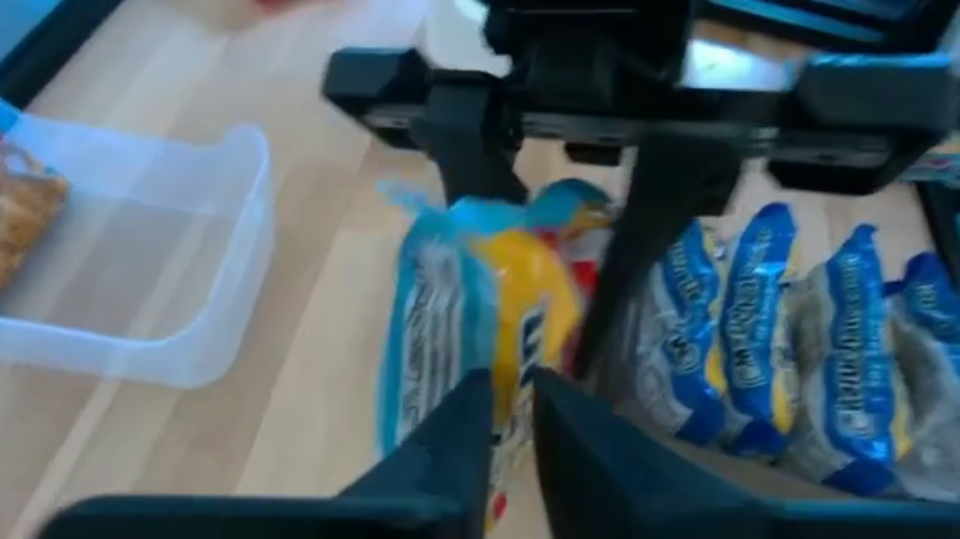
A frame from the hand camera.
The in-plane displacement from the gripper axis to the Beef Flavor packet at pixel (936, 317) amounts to 22.4 centimeters to the right and 4.2 centimeters down.
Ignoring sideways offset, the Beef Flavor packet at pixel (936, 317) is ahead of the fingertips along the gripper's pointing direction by 14.3 centimeters.
